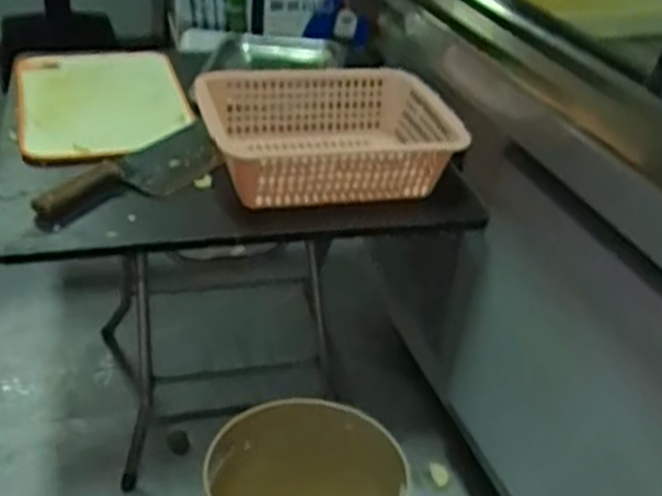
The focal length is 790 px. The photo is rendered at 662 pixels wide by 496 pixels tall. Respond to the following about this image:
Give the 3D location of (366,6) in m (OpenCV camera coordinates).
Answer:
(0.058, -0.395, 1.286)

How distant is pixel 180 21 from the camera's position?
222.6cm

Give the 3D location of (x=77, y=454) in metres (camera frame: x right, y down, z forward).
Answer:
(-0.402, 0.328, 1.253)

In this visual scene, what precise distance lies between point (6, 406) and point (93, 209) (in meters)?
0.615

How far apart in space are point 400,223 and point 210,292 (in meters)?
0.559

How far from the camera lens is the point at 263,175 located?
875 millimetres

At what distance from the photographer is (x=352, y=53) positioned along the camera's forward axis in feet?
4.434

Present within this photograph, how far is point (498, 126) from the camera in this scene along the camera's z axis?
94.0cm

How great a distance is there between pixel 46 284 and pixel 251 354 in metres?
0.427

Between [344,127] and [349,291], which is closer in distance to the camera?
[344,127]

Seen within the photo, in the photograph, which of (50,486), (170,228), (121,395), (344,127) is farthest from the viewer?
(121,395)

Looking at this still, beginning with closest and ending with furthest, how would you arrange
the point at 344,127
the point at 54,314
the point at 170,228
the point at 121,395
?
the point at 170,228
the point at 344,127
the point at 121,395
the point at 54,314

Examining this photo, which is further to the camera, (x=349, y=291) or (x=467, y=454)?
(x=349, y=291)

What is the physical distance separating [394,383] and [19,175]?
2.576ft

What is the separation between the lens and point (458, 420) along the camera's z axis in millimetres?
1232

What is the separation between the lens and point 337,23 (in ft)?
6.989

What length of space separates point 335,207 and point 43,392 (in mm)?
721

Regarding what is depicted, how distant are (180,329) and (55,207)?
0.561 metres

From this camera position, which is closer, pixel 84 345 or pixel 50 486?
pixel 50 486

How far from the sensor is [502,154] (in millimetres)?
968

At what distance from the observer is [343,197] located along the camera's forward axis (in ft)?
3.105

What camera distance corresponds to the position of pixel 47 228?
0.885m

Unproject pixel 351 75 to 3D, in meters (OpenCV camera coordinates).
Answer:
(0.026, -0.225, 1.028)
